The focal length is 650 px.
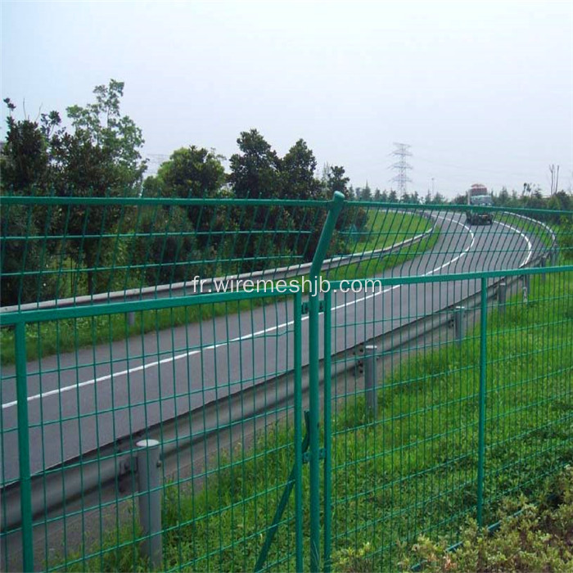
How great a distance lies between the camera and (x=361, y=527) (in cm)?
373

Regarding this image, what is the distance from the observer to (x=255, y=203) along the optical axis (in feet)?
9.62

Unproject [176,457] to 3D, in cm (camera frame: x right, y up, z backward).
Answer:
(-50, -78, -295)

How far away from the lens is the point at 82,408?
20.1ft

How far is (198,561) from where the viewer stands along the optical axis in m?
3.42

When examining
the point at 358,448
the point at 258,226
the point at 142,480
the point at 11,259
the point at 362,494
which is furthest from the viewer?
the point at 258,226

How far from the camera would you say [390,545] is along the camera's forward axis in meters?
3.76

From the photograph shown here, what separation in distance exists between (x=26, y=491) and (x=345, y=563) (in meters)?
1.76

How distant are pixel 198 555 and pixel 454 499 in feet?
5.85

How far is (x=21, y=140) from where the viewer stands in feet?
39.8

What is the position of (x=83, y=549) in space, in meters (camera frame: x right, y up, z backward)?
(-0.78, -1.01, -2.47)

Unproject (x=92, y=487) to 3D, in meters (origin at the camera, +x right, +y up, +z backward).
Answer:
(-0.85, -0.88, -2.82)

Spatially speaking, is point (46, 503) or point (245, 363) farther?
point (245, 363)

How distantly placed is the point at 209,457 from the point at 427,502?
1.41 metres

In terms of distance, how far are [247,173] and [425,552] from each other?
47.2 ft

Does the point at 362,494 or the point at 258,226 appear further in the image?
the point at 258,226

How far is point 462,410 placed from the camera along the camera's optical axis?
15.1 ft

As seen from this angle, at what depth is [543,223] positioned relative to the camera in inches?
213

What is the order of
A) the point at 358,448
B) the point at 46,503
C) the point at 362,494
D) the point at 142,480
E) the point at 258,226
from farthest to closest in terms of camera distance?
the point at 258,226
the point at 358,448
the point at 362,494
the point at 142,480
the point at 46,503

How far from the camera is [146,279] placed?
15.8ft

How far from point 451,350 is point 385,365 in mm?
506

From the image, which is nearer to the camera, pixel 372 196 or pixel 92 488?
pixel 92 488

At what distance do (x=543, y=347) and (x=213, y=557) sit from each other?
117 inches
